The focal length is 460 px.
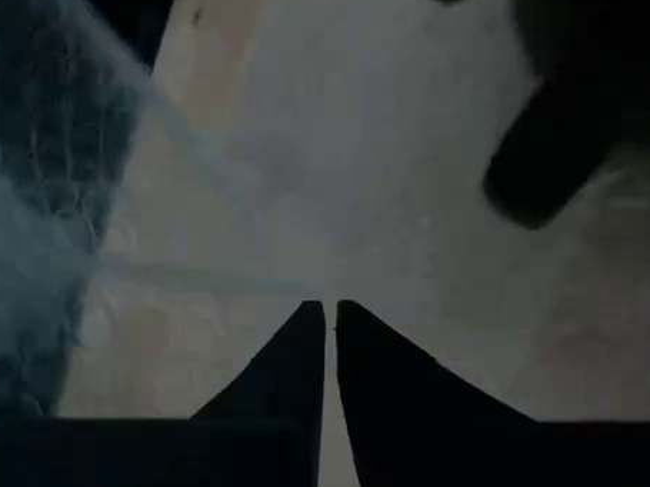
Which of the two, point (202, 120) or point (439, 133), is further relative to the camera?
point (202, 120)

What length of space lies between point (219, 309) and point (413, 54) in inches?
6.29

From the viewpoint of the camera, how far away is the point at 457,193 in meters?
0.198

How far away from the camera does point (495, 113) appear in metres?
0.192

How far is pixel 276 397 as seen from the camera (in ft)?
0.198

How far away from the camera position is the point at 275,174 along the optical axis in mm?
236

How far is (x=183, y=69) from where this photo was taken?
0.867ft

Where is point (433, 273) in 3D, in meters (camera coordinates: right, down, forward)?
(0.045, 0.013, 0.202)

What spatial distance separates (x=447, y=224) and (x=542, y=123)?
5.2 cm

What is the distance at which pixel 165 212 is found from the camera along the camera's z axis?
269mm

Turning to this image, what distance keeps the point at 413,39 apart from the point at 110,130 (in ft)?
0.653

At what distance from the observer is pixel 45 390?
1.037 feet

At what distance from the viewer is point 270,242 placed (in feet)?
0.776

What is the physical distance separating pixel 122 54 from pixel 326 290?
0.206 m

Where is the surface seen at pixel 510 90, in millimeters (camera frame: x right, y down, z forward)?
(73, -61, 190)

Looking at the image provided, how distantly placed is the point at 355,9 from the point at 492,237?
0.123 meters

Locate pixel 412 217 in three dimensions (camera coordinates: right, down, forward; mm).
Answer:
(37, -11, 206)

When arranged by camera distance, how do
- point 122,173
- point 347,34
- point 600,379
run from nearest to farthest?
point 600,379 < point 347,34 < point 122,173

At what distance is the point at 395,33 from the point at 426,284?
0.113 m

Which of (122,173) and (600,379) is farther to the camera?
(122,173)

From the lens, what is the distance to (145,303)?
275 mm

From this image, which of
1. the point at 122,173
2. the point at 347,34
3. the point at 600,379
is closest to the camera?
the point at 600,379
